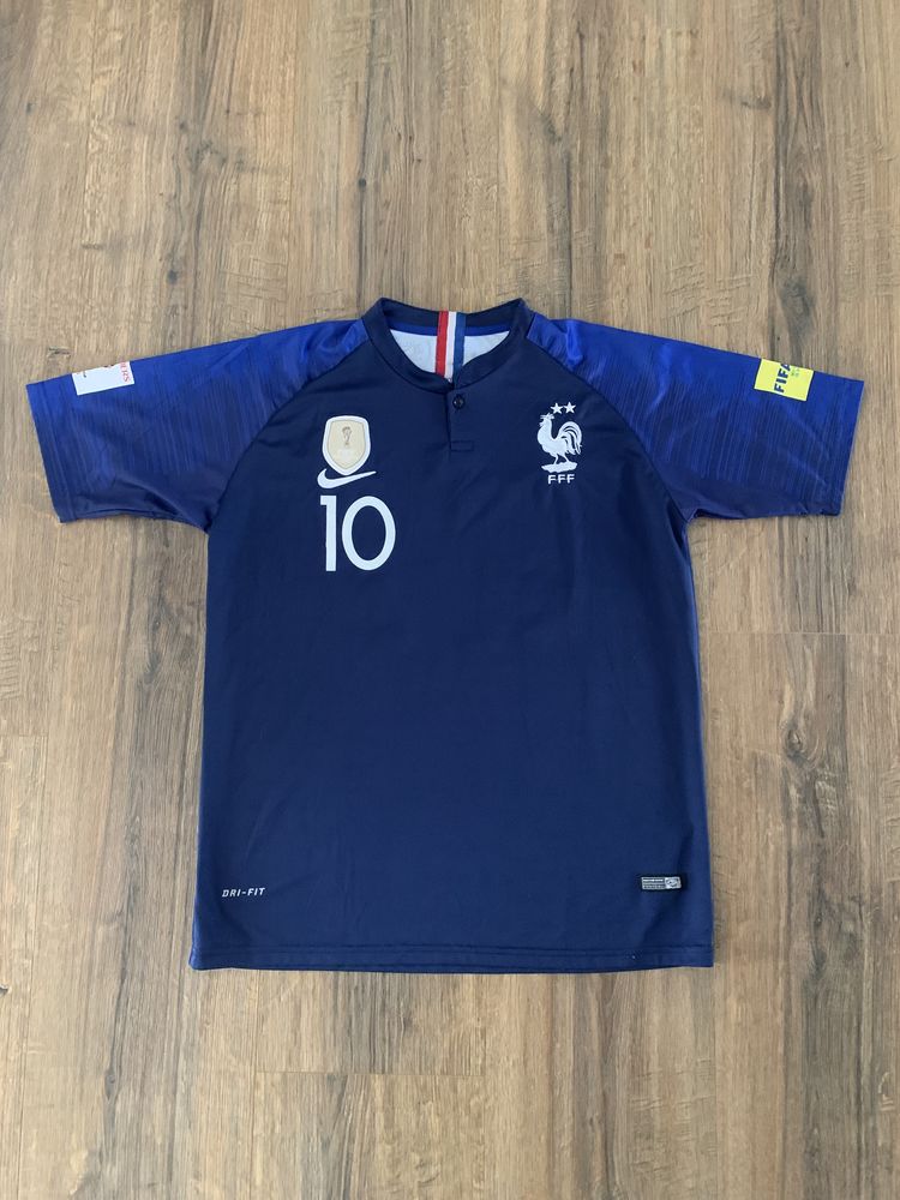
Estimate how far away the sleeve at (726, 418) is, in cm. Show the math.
Edges: (563, 363), (857, 424)
Physical span ≈ 32.6 cm
Span in the image = √((857 - 563)² + (424 - 363)²) = 300 px
Focal length ≈ 900 px
Distance from the camera = focal length × physical span / span in the image = 900 × 32.6 / 300 = 97.8 cm
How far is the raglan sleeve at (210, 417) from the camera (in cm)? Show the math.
Edges: (28, 403), (365, 333)
Physical span ≈ 37.1 cm
Span in the image = √((365 - 28)² + (403 - 333)²) = 344 px
Distance from the camera = focal length × physical span / span in the image = 900 × 37.1 / 344 = 97.1 cm
